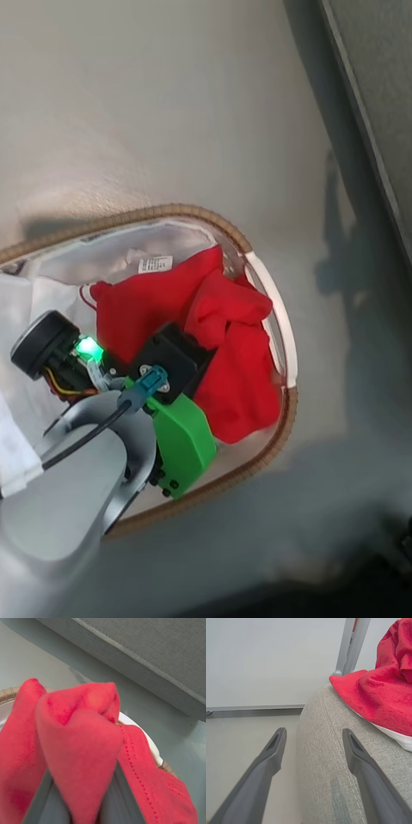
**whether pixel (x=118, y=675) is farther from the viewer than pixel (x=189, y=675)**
Yes.

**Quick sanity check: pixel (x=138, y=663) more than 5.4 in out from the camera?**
Yes.

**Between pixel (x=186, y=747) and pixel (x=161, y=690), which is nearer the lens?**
pixel (x=161, y=690)

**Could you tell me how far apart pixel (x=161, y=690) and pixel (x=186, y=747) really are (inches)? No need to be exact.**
Estimated: 6 in.

